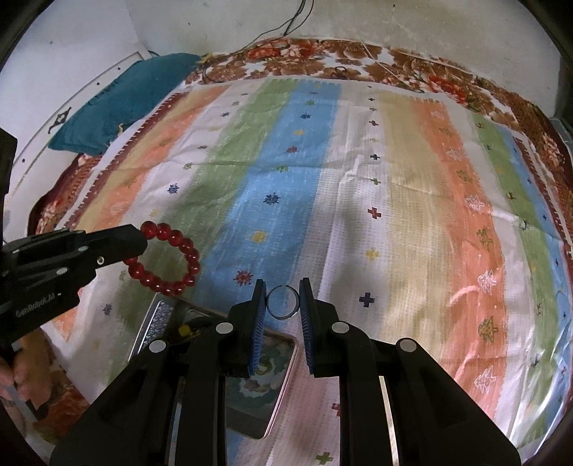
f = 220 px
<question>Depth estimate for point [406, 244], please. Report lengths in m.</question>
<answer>Maybe 0.24 m.</answer>
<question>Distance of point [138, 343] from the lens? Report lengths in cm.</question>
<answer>Point [138, 343] sits about 15 cm away.</answer>
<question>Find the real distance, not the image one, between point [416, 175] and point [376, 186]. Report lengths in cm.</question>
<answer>It comes to 8 cm.</answer>
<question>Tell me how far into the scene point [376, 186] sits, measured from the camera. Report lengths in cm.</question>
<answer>Depth: 29 cm.</answer>
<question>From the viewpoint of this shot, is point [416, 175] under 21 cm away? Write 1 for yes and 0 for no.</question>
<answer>0</answer>
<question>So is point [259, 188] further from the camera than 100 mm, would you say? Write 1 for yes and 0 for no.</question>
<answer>1</answer>
